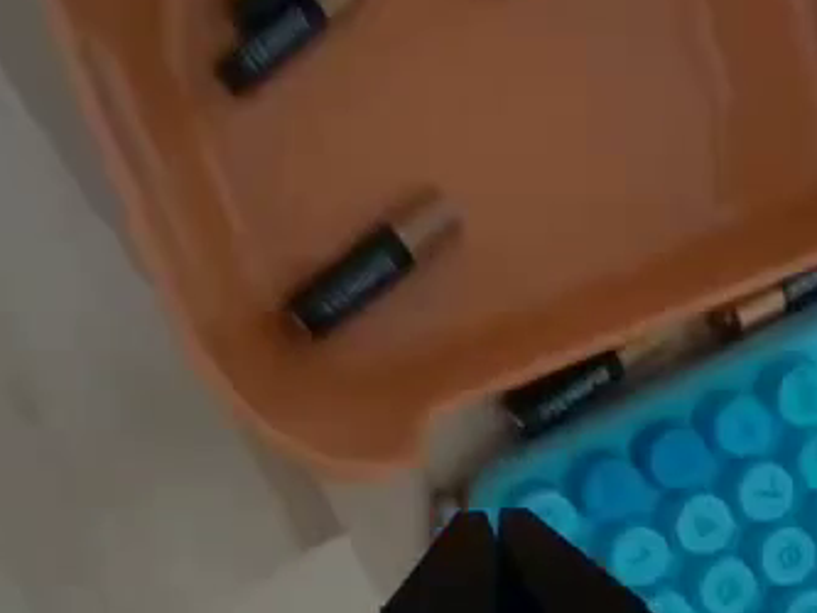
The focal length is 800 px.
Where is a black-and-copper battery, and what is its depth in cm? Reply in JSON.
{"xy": [420, 229], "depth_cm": 21.0}
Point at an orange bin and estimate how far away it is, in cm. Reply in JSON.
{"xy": [680, 118], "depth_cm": 22.0}
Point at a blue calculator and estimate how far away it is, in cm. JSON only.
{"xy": [801, 494], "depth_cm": 21.2}
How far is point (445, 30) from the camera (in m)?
0.208
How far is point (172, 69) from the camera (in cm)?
19.7
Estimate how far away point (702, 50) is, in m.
0.219
